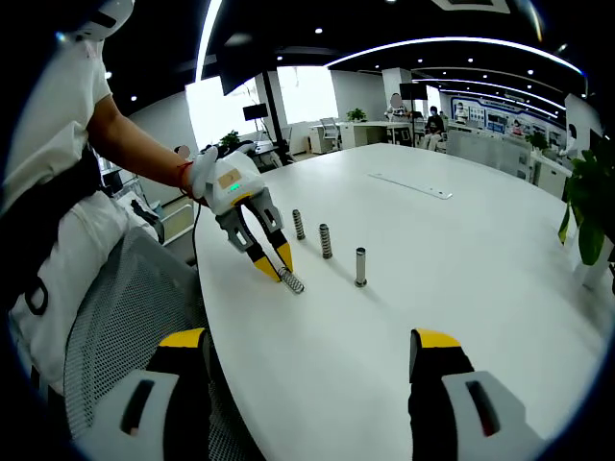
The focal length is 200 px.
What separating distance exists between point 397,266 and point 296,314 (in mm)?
162

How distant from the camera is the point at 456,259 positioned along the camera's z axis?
264mm

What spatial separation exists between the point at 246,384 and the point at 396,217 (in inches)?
15.47

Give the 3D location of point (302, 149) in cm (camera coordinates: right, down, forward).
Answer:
(-23.6, -235.0, 500.4)

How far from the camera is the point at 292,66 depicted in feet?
12.412

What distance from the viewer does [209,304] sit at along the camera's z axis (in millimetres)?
273

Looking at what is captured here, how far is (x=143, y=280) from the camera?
0.231m

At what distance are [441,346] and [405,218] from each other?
1.158 ft

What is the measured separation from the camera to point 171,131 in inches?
125.87

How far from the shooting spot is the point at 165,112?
9.624 ft

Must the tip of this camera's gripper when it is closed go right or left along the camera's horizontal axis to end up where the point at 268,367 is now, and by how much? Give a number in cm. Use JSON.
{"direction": "left", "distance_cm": 5.1}

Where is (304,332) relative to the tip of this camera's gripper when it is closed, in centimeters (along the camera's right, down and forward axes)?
(-1.2, 5.0, 9.5)

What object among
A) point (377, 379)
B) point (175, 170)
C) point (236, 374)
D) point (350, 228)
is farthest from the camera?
point (350, 228)

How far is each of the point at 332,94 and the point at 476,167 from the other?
537.6cm

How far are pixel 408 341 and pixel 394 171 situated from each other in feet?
2.023

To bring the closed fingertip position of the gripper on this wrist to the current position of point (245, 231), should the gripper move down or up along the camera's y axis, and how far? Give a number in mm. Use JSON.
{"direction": "up", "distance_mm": 70}

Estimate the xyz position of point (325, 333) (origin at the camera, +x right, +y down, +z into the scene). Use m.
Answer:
(0.016, 0.110, 0.215)

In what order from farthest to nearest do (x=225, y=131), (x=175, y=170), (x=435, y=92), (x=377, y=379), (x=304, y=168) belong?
(x=435, y=92)
(x=225, y=131)
(x=304, y=168)
(x=175, y=170)
(x=377, y=379)

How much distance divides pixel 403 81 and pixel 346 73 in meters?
1.655

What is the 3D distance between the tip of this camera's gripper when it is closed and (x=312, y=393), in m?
0.095

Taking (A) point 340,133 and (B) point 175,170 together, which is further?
(A) point 340,133

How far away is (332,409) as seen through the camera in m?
0.138

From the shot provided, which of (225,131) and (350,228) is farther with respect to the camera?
(225,131)

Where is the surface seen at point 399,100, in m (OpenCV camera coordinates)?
(1.917, -3.000, 3.354)

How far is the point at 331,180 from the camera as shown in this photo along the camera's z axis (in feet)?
2.151

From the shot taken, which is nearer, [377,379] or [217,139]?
[377,379]

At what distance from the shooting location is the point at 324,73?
13.766 ft
